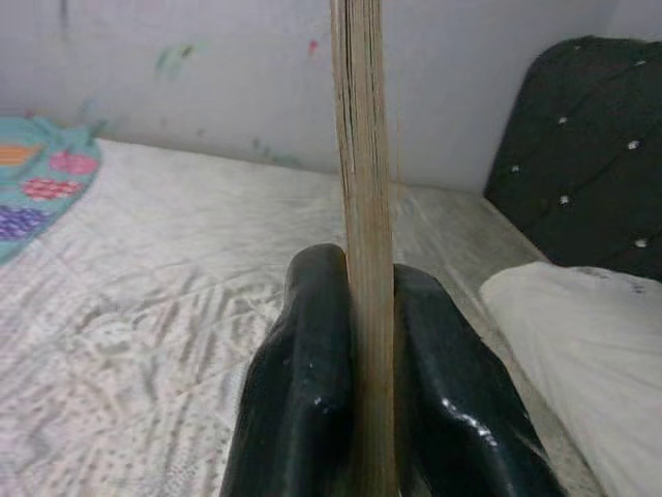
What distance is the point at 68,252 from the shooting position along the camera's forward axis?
0.793 metres

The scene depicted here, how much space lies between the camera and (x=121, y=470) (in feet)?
1.509

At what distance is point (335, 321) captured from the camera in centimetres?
6.7

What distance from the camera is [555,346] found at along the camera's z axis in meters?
0.676

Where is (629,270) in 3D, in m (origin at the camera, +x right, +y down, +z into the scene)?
(0.643, 0.056, 0.912)

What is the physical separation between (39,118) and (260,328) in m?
1.157

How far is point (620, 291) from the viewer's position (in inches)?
29.16

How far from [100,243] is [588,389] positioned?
2.906 feet

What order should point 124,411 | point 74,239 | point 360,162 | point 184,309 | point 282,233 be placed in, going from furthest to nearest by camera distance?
1. point 282,233
2. point 74,239
3. point 184,309
4. point 124,411
5. point 360,162

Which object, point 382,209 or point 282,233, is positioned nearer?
point 382,209

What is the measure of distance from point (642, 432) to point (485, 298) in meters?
0.389

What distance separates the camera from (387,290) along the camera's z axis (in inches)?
2.89

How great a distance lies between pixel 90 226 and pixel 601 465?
0.982 m

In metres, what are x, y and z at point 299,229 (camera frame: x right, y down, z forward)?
(-0.088, -0.040, 1.045)

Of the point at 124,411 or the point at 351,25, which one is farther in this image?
the point at 124,411

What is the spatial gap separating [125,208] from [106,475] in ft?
2.180

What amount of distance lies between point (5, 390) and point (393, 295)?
635 millimetres

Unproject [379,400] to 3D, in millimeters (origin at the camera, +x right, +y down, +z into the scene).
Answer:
(8, 26, 72)

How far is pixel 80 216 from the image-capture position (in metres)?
0.907

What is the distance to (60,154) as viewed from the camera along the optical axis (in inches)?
44.75

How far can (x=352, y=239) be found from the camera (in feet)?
0.247

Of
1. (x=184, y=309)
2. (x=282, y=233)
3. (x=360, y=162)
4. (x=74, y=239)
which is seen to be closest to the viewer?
(x=360, y=162)

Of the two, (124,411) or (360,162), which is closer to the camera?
(360,162)
